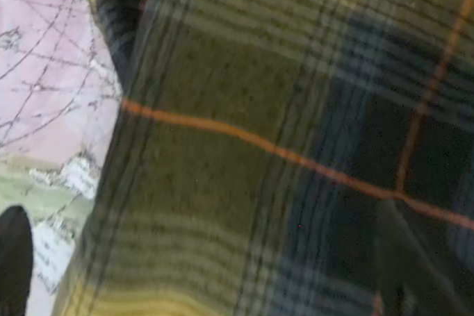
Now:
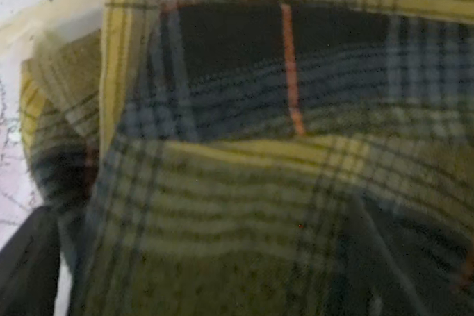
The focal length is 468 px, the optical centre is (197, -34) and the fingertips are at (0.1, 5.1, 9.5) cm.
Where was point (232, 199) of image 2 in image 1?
[255, 0]
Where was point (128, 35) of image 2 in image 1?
out of view
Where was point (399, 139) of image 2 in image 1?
out of view
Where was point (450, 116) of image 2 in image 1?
out of view
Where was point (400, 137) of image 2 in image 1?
out of view
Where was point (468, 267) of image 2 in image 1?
[440, 72]
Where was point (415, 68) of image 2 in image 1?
out of view
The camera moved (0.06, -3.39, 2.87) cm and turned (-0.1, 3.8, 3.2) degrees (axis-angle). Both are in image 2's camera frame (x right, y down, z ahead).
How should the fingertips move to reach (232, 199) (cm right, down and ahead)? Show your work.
Match in image 1: (255, 0)
Lens distortion: small
Without the rotation = (255, 0) rotated by (0.1, -3.8, -3.2) degrees = (225, -3)
Disparity in y = -3 − 199 = -202 px
Pixels from centre = -3 − (-34) = 31 px
Depth = (focal length × move down − pixels from centre × move ahead) ÷ disparity = (468 × (-3.39) − 31 × 2.87) ÷ (-202) = (-1586.52 − 88.97) ÷ (-202) = -1675.49 ÷ (-202) = 8.3 cm
Right of the camera ≈ 0.6 cm
Down from the camera ≈ 3.9 cm
Offset = (right, down, depth) − fingertips = (0.6, 3.9, 8.3) − (0.1, 5.1, 9.5) = (0.5, -1.2, -1.2) cm
Between the fingers? maybe
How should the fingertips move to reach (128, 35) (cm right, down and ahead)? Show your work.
Match in image 1: out of view, so can't triangulate
Depth by eye ≈ 10.0 cm
Right of the camera = (x − centre x) × depth ÷ focal length = (128 − 197) × 10.0 ÷ 468 = -1.5 cm
Down from the camera = (y − centre y) × depth ÷ focal length = (35 − (-34)) × 10.0 ÷ 468 = 1.5 cm
Offset = (right, down, depth) − fingertips = (-1.5, 1.5, 10.0) − (0.1, 5.1, 9.5) = (-1.6, -3.6, 0.5) cm
Between the fingers? no
